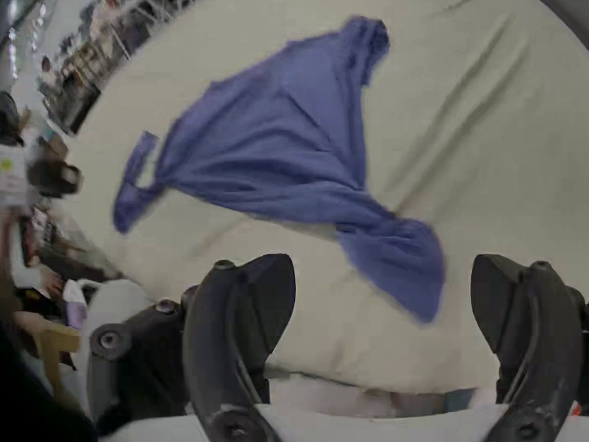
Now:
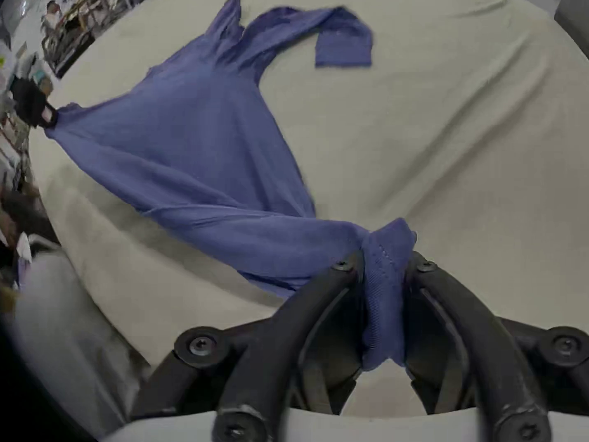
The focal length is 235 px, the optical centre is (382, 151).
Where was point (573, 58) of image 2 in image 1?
[552, 28]
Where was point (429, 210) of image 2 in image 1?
[433, 175]
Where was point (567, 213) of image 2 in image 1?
[552, 165]
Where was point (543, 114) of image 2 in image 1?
[523, 86]
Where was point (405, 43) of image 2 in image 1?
[395, 46]
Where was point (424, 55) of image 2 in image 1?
[413, 54]
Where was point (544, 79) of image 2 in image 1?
[522, 54]
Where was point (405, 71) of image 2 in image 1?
[398, 71]
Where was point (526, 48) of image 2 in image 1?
[504, 28]
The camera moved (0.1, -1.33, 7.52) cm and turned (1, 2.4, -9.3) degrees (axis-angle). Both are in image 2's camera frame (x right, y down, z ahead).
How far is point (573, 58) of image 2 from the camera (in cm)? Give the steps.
Match in image 1: (552, 28)
Lens distortion: too large to triangulate
Depth by eye ≈ 55.3 cm
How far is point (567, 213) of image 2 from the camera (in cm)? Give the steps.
Match in image 1: (552, 165)
Lens distortion: too large to triangulate
Depth by eye ≈ 24.5 cm
